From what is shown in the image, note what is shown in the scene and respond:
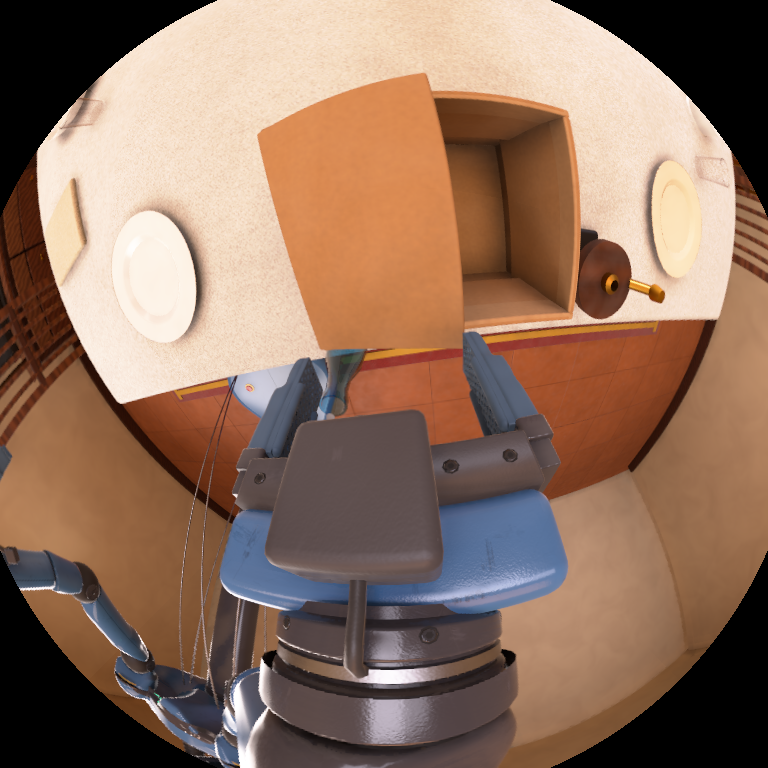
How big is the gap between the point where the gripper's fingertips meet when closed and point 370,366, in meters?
1.151

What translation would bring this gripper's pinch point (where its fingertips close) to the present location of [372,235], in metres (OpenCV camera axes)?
(-0.009, -0.079, -0.020)

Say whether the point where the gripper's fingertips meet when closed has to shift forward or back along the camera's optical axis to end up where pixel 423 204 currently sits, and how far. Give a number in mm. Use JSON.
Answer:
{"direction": "back", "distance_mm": 40}

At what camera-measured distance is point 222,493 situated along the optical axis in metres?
2.475

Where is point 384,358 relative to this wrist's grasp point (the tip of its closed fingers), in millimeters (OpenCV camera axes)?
(0, -116, 1115)

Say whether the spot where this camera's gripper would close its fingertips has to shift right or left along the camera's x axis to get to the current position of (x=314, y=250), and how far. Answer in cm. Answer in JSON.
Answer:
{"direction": "left", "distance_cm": 5.0}

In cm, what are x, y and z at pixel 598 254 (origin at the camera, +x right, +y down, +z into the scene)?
(25.8, -15.5, 19.6)

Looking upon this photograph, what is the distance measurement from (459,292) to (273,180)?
0.151 m

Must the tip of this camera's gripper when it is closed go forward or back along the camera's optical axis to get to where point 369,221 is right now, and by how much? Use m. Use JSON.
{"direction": "back", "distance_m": 0.025}

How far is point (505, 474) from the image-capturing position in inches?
2.35

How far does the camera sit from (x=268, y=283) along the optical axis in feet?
1.078

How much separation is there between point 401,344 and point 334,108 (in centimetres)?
17.5

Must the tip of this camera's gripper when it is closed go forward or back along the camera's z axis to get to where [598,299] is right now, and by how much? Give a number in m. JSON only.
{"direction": "forward", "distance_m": 0.074}

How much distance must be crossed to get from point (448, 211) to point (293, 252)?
0.110 m

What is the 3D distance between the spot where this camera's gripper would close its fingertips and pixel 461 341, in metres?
0.055

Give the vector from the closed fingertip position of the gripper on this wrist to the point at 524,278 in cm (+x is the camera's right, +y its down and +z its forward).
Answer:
(16.5, -11.2, 9.2)

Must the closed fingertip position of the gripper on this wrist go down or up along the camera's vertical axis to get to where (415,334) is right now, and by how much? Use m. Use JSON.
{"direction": "up", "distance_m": 0.022}

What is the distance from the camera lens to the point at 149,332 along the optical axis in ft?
1.133

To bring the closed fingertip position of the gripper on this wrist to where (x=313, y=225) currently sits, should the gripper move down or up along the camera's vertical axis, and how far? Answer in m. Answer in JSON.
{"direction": "up", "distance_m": 0.093}

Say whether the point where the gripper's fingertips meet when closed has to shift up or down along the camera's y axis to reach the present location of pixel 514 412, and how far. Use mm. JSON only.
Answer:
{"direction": "down", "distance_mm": 24}
